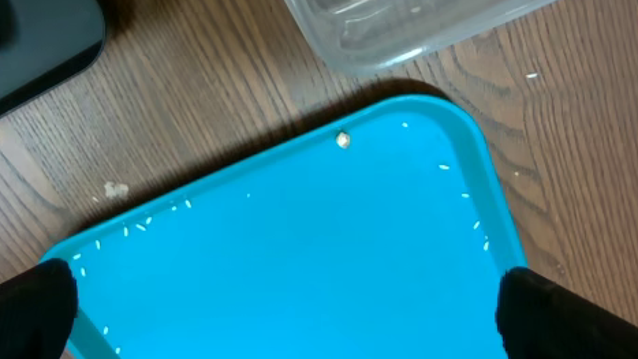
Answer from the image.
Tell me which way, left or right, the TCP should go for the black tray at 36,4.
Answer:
left
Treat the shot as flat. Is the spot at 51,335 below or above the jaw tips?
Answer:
below
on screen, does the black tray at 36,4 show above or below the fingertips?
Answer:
above
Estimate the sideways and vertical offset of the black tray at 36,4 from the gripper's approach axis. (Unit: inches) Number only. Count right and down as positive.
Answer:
-5.4, -1.1
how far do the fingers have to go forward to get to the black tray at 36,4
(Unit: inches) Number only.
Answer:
6.8
